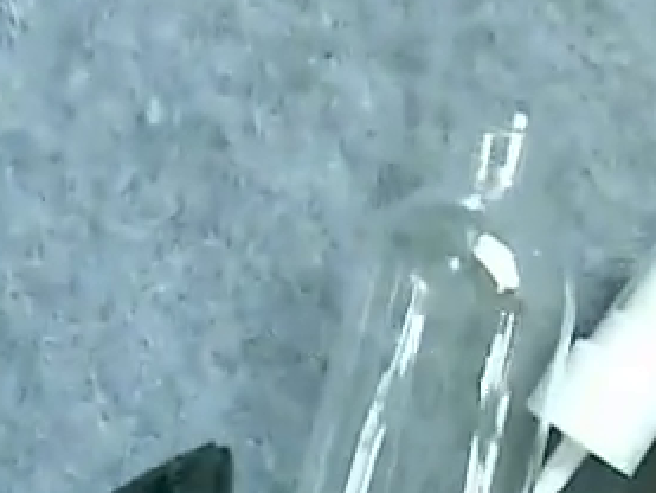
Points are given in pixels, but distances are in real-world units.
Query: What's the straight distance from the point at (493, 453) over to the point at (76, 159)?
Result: I'd say 10.3 centimetres.
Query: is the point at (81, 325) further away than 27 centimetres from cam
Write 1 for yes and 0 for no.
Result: 0
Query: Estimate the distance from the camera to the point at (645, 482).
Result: 21.0 centimetres or so.
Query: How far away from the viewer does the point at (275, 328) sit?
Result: The depth is 21.4 centimetres.
